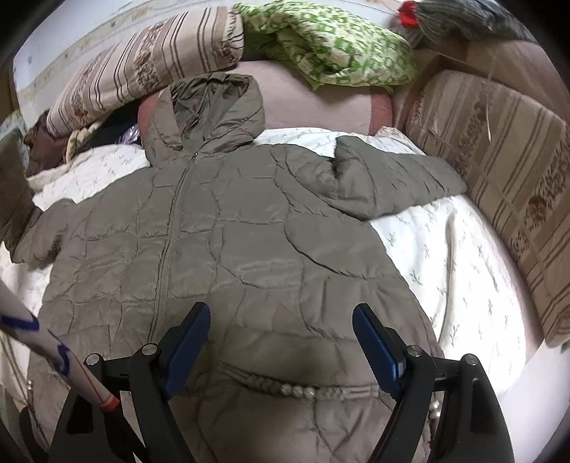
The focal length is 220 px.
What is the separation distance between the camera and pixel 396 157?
0.40 m

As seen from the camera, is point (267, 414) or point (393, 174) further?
point (393, 174)

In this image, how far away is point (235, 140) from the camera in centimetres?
39.3

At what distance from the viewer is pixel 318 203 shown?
301 mm

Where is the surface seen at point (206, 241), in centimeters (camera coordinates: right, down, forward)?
(-9.2, -0.5, 25.7)

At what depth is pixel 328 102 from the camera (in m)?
0.51

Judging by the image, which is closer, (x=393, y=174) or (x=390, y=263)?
(x=390, y=263)

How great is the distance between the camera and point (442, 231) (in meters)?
0.31

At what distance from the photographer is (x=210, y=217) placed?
0.28 metres

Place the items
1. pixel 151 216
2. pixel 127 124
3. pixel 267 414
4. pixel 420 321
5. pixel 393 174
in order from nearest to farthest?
pixel 267 414
pixel 420 321
pixel 151 216
pixel 393 174
pixel 127 124

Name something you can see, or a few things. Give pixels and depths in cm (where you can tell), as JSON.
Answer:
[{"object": "striped pillow", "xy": [142, 68]}, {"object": "striped cushion", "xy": [505, 171]}, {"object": "green patterned blanket", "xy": [331, 43]}, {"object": "white patterned bedsheet", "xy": [445, 256], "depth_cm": 26.7}, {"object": "olive quilted hooded jacket", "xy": [228, 242], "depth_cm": 25.7}]

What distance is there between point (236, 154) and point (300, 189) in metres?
0.15

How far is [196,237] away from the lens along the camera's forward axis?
0.26 meters

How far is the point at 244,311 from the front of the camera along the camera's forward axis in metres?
0.20

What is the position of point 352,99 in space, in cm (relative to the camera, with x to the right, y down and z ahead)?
(20.3, -42.0, 50.7)

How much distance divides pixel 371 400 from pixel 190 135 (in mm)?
578

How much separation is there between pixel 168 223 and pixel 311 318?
0.725 feet

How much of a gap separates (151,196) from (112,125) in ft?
1.79
